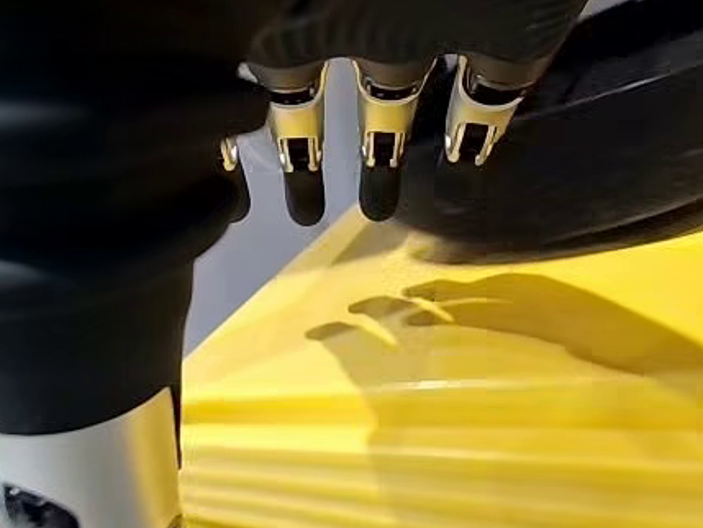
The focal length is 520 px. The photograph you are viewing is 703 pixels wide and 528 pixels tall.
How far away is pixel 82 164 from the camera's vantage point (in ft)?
0.166

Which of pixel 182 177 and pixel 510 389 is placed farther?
pixel 510 389

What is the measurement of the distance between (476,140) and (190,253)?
0.112 metres

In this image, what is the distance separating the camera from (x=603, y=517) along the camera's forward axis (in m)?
0.119

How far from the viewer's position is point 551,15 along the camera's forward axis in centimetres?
8.9

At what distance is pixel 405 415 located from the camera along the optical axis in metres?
0.159

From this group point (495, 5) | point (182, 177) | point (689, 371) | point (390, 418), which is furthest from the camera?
point (390, 418)

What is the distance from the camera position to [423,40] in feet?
0.297

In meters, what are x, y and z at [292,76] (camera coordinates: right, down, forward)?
(-0.015, -0.048, 0.139)

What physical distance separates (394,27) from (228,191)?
0.040m

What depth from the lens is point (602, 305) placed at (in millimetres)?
168

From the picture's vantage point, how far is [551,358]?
0.149m

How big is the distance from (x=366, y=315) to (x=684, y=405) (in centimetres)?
12.7

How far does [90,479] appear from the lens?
2.78 inches

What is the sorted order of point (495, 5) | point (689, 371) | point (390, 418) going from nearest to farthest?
point (495, 5) < point (689, 371) < point (390, 418)

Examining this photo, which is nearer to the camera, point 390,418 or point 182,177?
point 182,177

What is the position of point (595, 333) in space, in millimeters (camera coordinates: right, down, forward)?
(73, 21, 154)

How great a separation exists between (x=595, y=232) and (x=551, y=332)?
6.8 centimetres

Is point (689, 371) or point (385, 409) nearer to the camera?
point (689, 371)

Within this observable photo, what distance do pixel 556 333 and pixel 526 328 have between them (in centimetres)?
1.0

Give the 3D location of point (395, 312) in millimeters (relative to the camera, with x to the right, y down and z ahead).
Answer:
(18, 21, 215)

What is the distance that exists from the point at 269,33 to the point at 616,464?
11.2 centimetres

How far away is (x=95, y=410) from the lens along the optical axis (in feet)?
0.218
